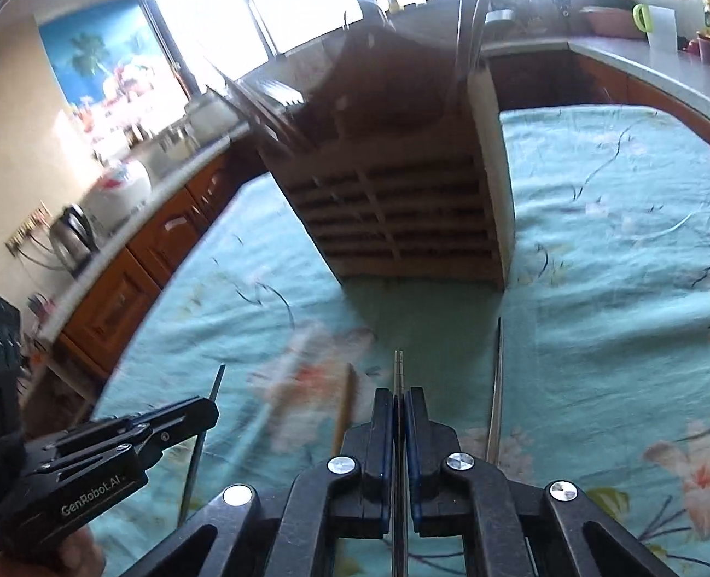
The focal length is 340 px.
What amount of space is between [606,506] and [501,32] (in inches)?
63.54

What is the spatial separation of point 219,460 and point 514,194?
12.94 inches

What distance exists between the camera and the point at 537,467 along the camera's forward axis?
0.123 metres

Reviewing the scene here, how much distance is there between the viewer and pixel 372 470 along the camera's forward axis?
0.234 ft

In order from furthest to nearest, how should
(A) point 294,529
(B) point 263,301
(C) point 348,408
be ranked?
1. (B) point 263,301
2. (C) point 348,408
3. (A) point 294,529

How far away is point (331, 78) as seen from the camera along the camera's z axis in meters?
0.212

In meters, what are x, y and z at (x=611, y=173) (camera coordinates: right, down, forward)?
(0.245, -0.120, 0.246)

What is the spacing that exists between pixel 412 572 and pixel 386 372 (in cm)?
11.8

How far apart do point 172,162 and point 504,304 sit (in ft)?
6.237

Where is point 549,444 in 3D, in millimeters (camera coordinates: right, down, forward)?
(91, 74, 127)

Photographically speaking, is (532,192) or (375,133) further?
(532,192)

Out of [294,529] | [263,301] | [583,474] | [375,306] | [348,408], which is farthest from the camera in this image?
[263,301]

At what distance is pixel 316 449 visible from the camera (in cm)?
18.0

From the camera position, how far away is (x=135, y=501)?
198 millimetres

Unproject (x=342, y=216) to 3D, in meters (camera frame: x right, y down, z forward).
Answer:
(-0.009, -0.049, 0.230)

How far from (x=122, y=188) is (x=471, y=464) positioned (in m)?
1.362

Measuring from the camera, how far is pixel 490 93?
161mm

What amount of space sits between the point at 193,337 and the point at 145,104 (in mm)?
2093

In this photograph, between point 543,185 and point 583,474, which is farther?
point 543,185

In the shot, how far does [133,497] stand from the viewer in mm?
201

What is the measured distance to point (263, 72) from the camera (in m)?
1.632

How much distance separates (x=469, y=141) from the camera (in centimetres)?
14.8

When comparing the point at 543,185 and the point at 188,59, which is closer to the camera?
the point at 543,185
